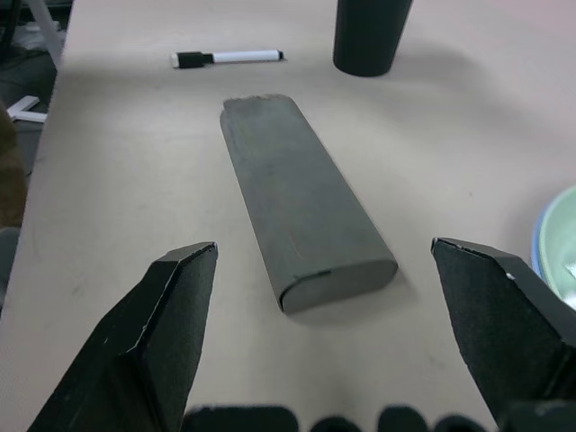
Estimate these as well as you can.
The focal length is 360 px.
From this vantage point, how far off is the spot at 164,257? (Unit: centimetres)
Around 8.4 cm.
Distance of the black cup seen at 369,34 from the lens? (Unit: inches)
Around 11.8 in.
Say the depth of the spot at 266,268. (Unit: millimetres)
Around 167 mm.
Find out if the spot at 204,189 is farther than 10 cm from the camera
Yep.
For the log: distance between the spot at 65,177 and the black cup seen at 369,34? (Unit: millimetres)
Around 258 mm.
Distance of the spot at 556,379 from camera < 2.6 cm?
Nope.
